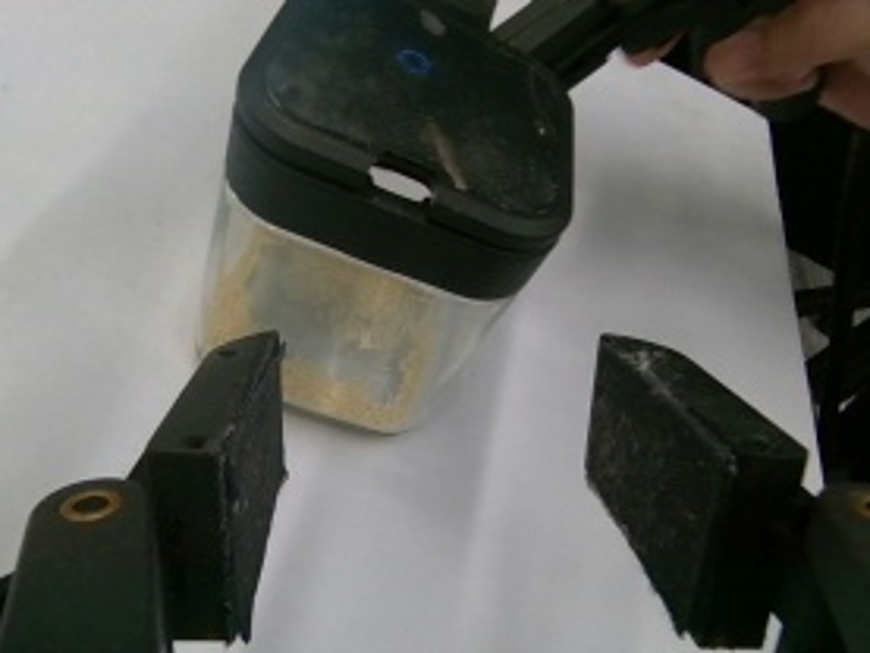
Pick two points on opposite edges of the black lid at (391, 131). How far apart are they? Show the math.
True span ≈ 7.3 cm
Opposite edges: (242, 72), (569, 202)
Span in pixels = √((569 - 242)² + (202 - 72)²) = 352 px
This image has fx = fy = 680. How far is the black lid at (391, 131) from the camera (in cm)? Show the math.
Depth = focal length × true span / span in pixels = 680 × 7.3 / 352 = 14.1 cm
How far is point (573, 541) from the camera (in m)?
0.206
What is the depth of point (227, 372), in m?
0.093
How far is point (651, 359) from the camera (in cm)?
9.5
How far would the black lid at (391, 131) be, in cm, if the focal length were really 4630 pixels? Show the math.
Depth = focal length × true span / span in pixels = 4630 × 7.3 / 352 = 96.0 cm
